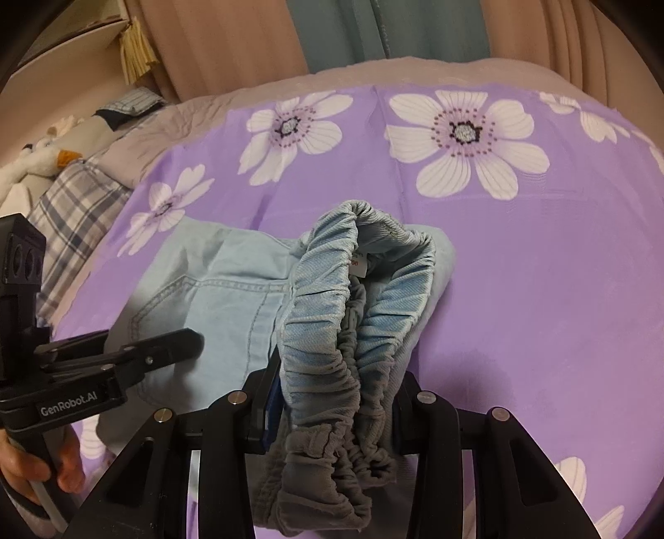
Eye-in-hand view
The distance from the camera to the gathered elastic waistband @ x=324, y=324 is 8.5 cm.
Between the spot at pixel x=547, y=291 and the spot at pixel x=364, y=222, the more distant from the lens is the spot at pixel x=547, y=291.
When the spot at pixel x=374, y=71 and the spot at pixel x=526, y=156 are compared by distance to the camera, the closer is the spot at pixel x=526, y=156.
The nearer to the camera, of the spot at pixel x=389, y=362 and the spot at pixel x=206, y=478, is the spot at pixel x=206, y=478.
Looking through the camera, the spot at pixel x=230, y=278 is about 16.7 cm away.
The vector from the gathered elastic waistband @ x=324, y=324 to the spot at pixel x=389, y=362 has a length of 2.8 cm.
